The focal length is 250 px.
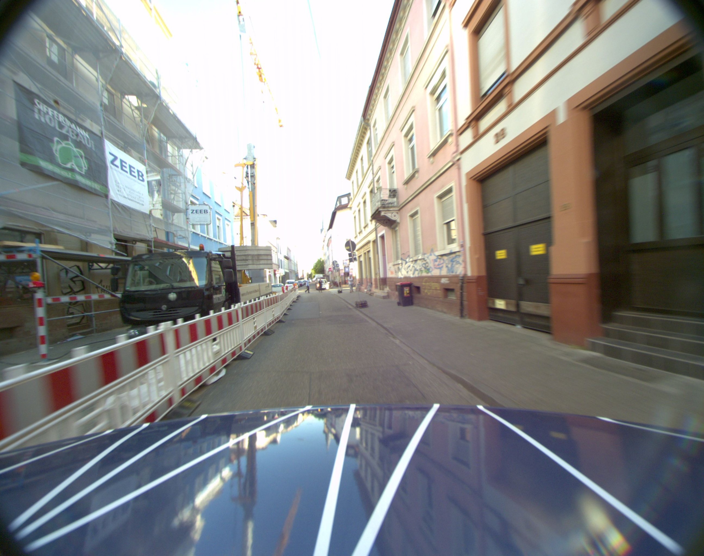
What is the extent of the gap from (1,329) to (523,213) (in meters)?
12.5

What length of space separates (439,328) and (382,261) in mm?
9529

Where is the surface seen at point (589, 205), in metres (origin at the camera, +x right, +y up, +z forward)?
(3.63, 1.16, 3.80)

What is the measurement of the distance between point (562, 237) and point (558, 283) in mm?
784

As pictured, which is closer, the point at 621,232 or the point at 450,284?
the point at 621,232

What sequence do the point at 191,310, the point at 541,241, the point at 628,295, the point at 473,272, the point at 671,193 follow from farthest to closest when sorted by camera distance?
1. the point at 473,272
2. the point at 191,310
3. the point at 541,241
4. the point at 628,295
5. the point at 671,193

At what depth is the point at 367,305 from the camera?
13243 mm

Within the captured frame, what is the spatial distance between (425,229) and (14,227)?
39.9 feet

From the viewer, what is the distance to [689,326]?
3.26 meters

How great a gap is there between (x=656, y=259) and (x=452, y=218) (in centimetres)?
473

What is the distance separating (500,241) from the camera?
5935mm

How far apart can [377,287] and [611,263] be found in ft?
46.8

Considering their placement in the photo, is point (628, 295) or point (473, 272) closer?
point (628, 295)

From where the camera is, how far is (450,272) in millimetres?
7834

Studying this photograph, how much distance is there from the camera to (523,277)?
5.35 m

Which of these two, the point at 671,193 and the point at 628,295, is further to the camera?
the point at 628,295

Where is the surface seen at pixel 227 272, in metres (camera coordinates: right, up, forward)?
(-3.35, 0.23, 6.59)

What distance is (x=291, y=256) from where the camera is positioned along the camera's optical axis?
77.2 meters

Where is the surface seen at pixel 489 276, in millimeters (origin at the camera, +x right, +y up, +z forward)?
(3529, 111, 6412)

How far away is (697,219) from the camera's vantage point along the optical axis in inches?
123

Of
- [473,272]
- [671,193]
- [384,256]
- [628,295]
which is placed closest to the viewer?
[671,193]

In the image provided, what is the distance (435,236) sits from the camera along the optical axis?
8595 millimetres

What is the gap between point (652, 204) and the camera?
393cm
